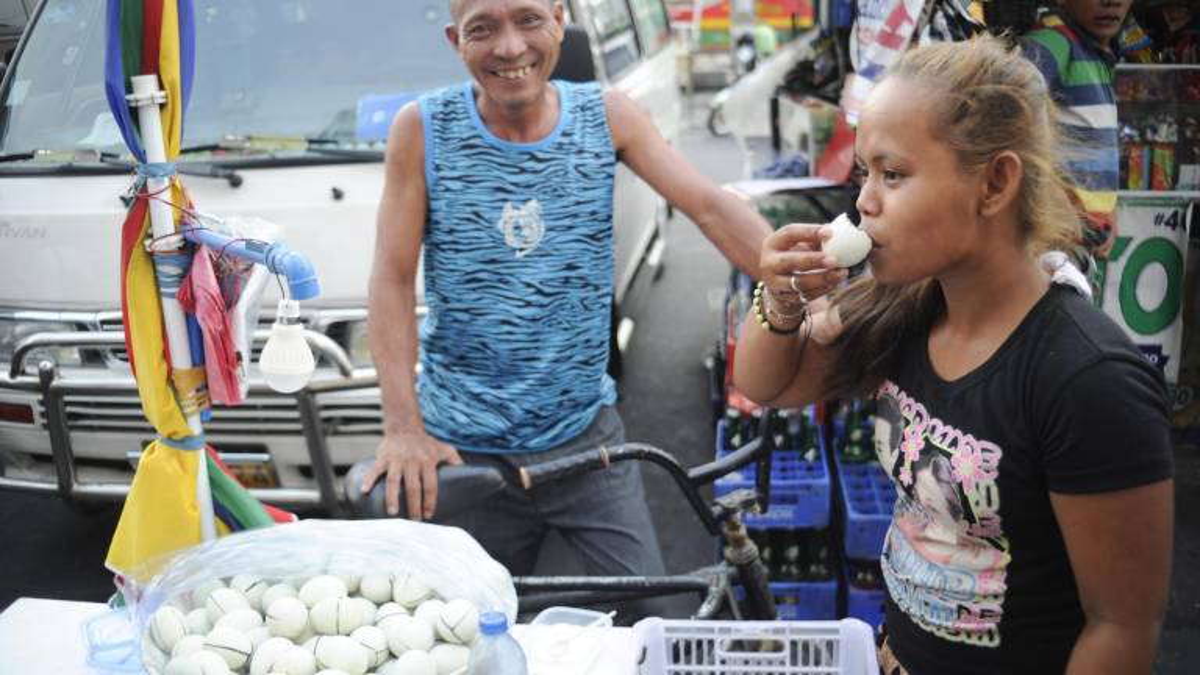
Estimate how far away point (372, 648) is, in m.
1.532
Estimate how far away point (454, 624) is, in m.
1.560
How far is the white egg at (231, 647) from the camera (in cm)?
151.2
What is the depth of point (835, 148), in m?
4.543
